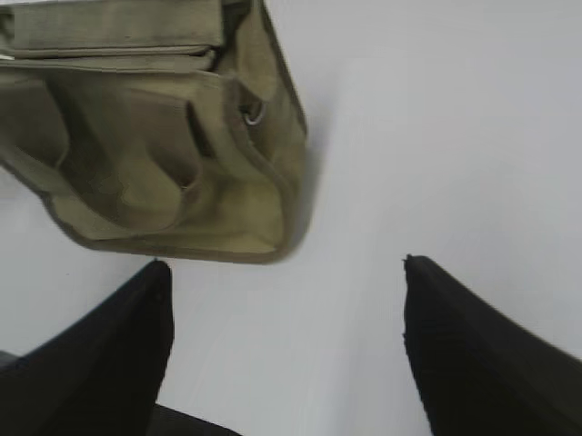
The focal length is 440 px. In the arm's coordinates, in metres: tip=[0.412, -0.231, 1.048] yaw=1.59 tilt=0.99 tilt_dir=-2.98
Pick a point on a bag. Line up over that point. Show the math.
Bag: pixel (165, 136)
Spot straight below the gripper: (358, 411)
Gap right in the image ≈ -0.109 m
Gap up in the image ≈ 0.163 m
Image right, in the arm's axes = (cos(yaw), sin(yaw)) = (cos(1.59), sin(1.59)) = (-0.019, 1.000)
Image up, in the arm's axes = (-sin(yaw), cos(yaw)) = (-1.000, -0.019)
Move = gap right * image right + gap up * image up = -0.109 * (-0.019, 1.000) + 0.163 * (-1.000, -0.019) = (-0.161, -0.112) m
New position = tip + move = (0.412, -0.231) + (-0.161, -0.112) = (0.251, -0.343) m
Length of the move = sqrt((-0.161)^2 + (-0.112)^2) = 0.196 m
Lined up already (within 0.02 m)? 0.196 >= 0.02, so no
